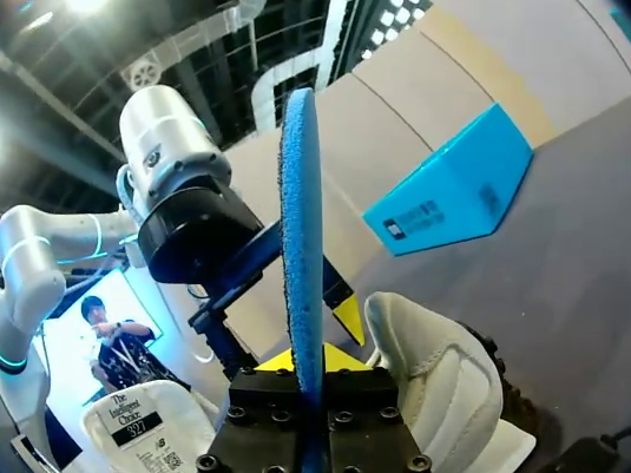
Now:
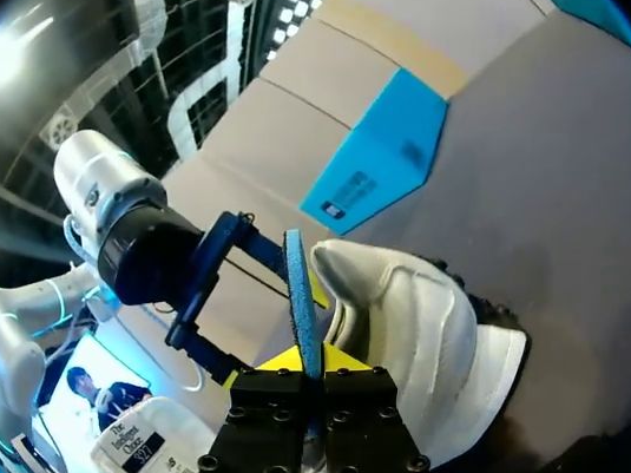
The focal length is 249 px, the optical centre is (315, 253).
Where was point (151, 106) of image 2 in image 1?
[239, 73]
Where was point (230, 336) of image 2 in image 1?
[256, 315]
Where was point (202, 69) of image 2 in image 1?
[296, 50]
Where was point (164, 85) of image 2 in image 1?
[255, 57]
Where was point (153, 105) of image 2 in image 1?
[241, 73]
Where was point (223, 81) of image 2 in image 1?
[315, 68]
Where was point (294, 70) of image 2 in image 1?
[387, 75]
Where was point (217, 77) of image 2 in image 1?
[310, 62]
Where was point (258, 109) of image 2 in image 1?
[345, 104]
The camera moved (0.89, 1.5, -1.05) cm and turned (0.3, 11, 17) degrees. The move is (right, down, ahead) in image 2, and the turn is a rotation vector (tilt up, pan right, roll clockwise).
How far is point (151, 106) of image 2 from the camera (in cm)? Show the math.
Same point in image 1: (239, 73)
Lens distortion: too large to triangulate
Depth ≈ 367.4 cm
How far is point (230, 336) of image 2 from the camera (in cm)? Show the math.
Same point in image 1: (256, 315)
Lens distortion: too large to triangulate
Depth ≈ 163.9 cm
